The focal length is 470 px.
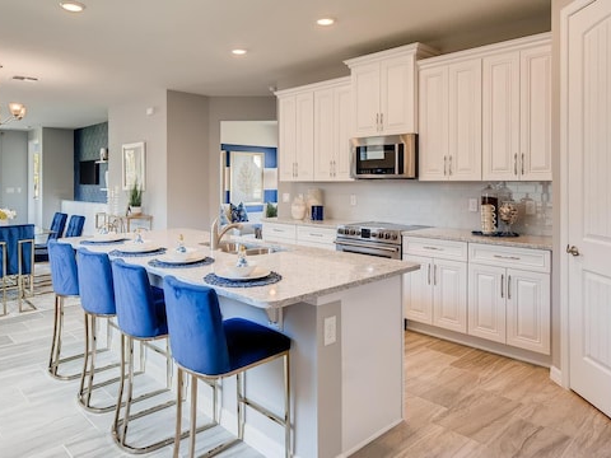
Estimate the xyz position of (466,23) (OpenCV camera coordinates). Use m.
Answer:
(1.33, -1.71, 3.96)

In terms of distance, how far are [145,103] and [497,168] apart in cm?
529

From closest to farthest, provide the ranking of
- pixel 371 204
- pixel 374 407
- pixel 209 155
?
pixel 374 407 < pixel 371 204 < pixel 209 155

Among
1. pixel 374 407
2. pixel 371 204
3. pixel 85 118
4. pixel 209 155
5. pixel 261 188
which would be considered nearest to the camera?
pixel 374 407

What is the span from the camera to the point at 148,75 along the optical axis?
18.7ft

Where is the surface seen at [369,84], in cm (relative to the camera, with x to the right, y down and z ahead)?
(61, -137, 450)

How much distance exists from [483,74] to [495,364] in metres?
2.26

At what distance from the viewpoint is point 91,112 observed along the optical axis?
341 inches

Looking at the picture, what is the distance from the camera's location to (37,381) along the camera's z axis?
3143mm

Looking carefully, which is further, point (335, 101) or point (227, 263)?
point (335, 101)

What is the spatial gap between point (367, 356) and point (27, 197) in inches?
477

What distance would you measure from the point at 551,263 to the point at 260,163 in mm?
9168

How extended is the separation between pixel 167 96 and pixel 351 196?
10.3 feet

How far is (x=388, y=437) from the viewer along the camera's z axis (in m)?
2.46

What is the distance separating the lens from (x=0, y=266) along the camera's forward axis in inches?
190

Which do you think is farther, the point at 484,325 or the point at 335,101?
the point at 335,101

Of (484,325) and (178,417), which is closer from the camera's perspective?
(178,417)

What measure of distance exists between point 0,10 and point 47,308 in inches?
117

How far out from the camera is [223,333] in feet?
6.04

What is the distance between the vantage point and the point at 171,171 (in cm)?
661

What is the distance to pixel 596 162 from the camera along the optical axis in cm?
272

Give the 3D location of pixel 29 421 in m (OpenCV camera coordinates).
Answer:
(-1.55, 1.09, 2.59)

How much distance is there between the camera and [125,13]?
3605 mm
